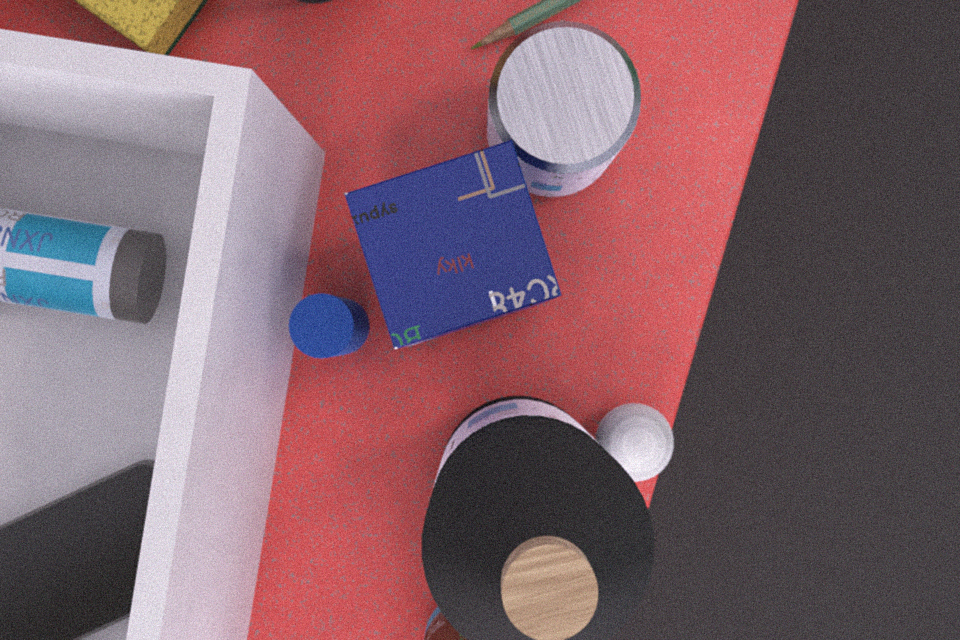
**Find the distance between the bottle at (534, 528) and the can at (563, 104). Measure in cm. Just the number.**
24.8

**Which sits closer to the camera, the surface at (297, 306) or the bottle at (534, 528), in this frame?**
bottle at (534, 528)

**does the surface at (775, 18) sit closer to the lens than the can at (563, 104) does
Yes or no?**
No.

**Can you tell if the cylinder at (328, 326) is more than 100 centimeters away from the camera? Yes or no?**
No.

